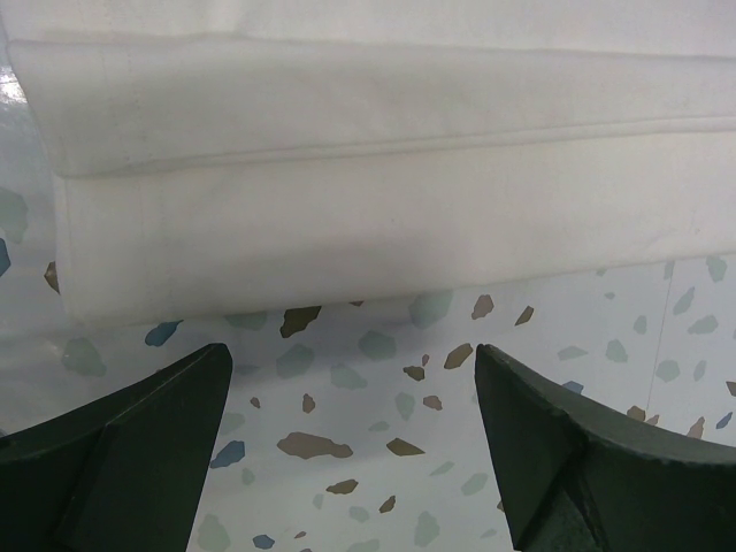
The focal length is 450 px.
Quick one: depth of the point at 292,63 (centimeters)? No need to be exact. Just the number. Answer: 13
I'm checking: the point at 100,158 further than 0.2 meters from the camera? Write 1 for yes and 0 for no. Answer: 0
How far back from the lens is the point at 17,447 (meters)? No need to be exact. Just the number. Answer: 0.07
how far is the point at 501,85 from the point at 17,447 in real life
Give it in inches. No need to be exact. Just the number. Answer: 6
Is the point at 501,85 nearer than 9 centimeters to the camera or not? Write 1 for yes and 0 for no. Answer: 0
